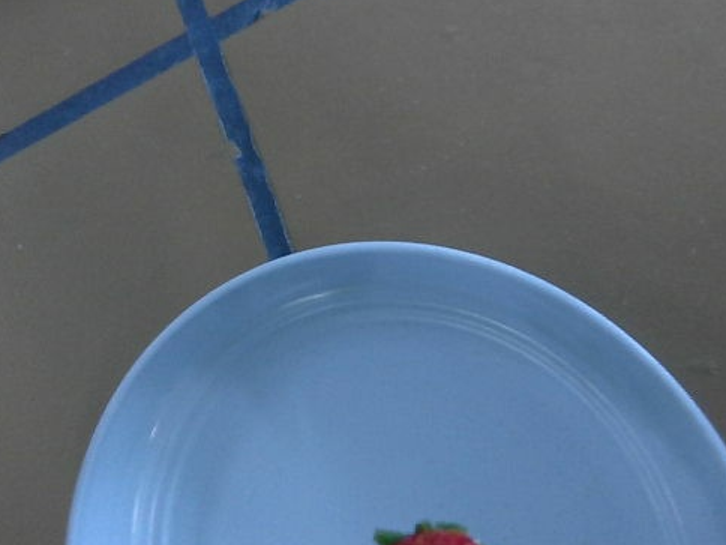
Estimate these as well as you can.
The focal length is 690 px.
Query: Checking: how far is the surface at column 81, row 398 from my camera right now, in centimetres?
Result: Along the camera's viewing axis, the surface at column 81, row 398 is 25.4 centimetres out.
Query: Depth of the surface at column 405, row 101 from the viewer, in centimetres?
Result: The surface at column 405, row 101 is at a depth of 22.3 centimetres.
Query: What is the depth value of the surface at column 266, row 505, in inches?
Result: The surface at column 266, row 505 appears at a camera distance of 8.8 inches.
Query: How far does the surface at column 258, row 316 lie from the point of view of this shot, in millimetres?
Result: The z-distance from the camera to the surface at column 258, row 316 is 213 millimetres.
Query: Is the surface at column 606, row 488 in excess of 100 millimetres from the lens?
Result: Yes.
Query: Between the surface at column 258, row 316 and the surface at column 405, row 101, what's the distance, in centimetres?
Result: The surface at column 405, row 101 lies at a distance from the surface at column 258, row 316 of about 8.3 centimetres.
